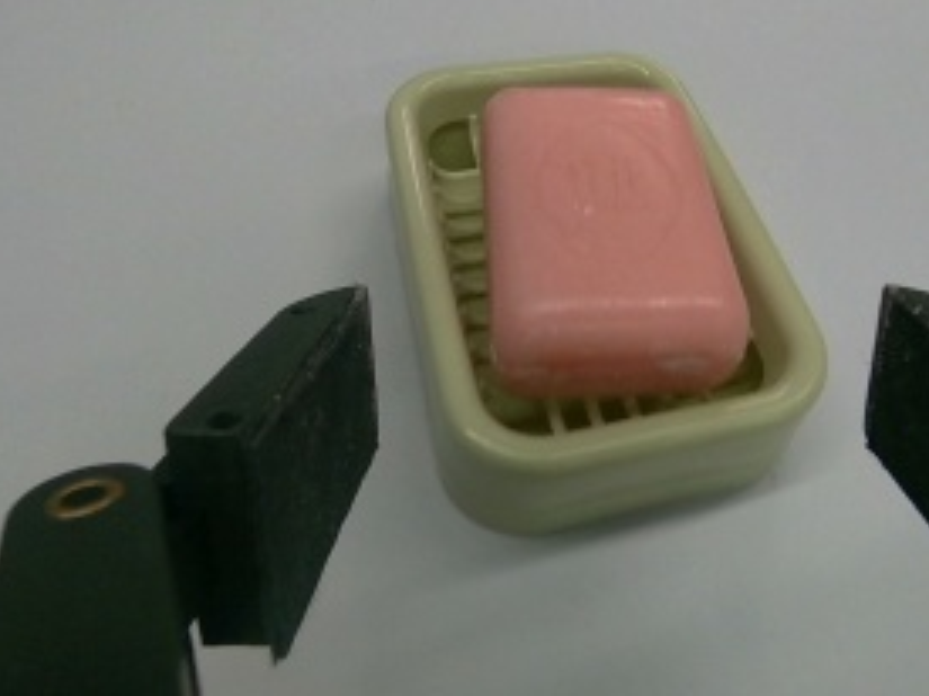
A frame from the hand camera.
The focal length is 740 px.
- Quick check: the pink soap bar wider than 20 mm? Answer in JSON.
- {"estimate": true}
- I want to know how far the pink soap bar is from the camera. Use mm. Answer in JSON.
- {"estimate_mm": 151}
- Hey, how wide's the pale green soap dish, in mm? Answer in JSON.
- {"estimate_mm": 85}
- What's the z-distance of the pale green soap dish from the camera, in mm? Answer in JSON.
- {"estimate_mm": 141}
